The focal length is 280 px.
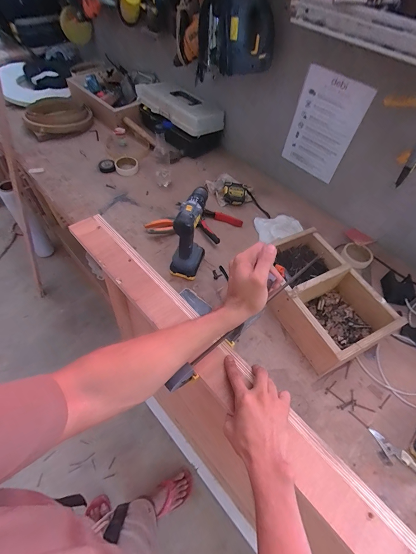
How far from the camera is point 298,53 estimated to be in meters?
0.827

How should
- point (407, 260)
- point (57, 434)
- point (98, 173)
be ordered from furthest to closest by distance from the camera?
1. point (98, 173)
2. point (407, 260)
3. point (57, 434)

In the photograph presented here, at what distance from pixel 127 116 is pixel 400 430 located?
4.726 ft

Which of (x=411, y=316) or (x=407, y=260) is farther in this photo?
(x=407, y=260)

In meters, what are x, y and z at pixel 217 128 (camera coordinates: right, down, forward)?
(0.039, -0.585, 1.084)

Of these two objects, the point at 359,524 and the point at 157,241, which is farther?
the point at 157,241

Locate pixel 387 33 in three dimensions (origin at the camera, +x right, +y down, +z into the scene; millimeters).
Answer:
(370, -504, 571)

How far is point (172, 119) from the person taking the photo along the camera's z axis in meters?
1.119

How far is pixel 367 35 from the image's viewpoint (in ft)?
1.979

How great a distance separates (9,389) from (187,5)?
1.205 m

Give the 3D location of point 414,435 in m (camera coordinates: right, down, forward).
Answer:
(0.451, 0.347, 0.605)

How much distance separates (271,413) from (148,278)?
13.37 inches

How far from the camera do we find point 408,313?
0.788m

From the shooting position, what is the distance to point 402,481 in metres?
0.562

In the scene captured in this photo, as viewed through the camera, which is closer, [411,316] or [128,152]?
[411,316]

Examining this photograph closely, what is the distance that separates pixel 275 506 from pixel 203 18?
3.931 ft

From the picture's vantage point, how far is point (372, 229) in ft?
3.049

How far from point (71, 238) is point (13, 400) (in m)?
1.549

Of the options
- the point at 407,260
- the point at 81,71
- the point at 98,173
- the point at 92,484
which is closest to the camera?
the point at 407,260

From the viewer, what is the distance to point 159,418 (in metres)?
1.257

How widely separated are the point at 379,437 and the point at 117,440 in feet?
3.690

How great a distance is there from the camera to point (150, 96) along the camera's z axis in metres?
1.165

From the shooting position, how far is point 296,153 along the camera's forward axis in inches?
39.47
